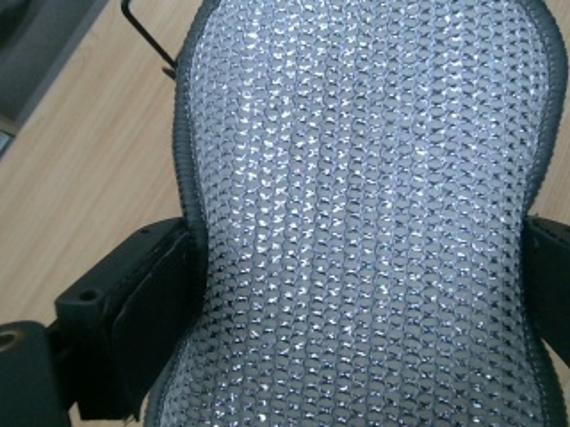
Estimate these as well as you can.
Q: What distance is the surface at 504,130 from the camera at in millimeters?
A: 80 mm
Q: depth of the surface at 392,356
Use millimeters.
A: 78 mm
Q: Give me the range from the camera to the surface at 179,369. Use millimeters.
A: 90 mm
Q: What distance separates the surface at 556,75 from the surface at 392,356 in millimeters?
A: 72 mm
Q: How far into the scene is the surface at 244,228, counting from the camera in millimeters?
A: 85 mm
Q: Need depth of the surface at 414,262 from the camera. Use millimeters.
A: 79 mm
